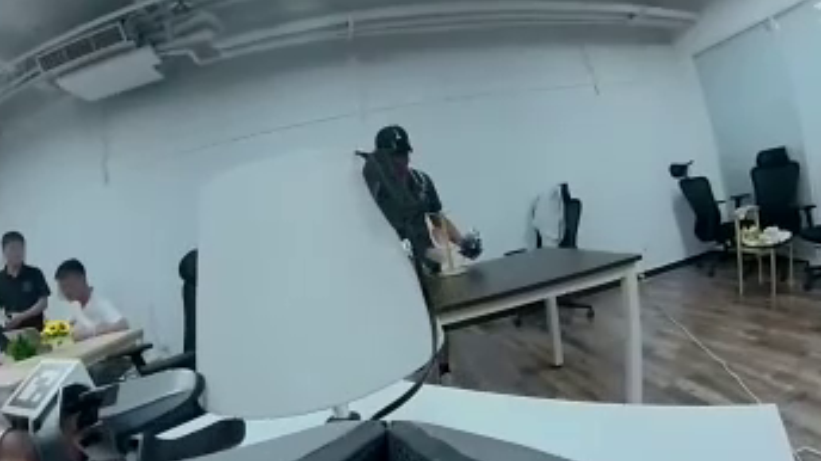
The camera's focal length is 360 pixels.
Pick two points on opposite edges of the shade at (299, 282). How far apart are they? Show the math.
Physical span: about 16.8 cm
Edge pixels: (199, 309), (407, 254)
Apparent span = sqrt((407 - 199)^2 + (309 - 254)^2) = 215 px
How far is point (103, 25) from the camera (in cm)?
211.6
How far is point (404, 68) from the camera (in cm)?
321.8
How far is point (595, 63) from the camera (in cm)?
330.1
